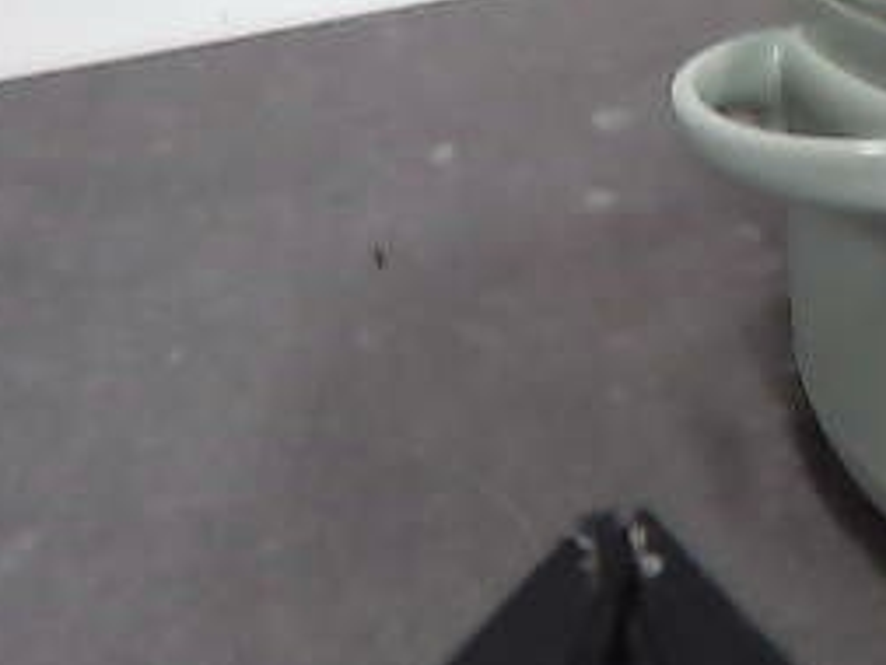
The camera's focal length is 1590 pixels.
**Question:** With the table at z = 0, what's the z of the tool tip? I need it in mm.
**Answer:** about 144 mm

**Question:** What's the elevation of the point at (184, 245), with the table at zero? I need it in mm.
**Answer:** about 0 mm

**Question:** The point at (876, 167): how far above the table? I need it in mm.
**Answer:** about 117 mm

